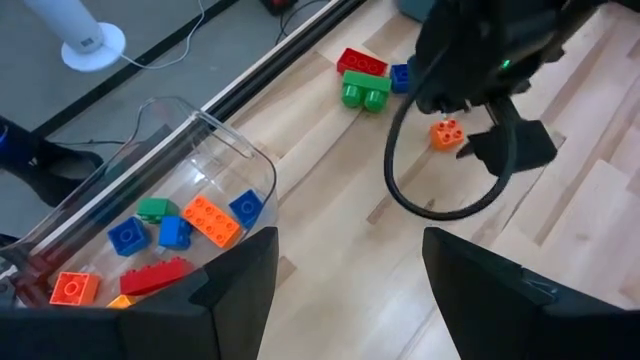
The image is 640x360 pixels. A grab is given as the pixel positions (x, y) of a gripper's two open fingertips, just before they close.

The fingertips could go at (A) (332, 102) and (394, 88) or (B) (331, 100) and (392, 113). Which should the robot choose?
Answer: B

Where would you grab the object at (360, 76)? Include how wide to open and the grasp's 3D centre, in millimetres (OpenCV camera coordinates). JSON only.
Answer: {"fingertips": [[335, 81], [393, 109]], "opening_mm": 90, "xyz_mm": [56, -120, 444]}

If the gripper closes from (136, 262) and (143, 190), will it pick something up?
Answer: No

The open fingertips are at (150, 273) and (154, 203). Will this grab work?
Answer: No

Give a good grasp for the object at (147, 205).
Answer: [[204, 257], [208, 185]]

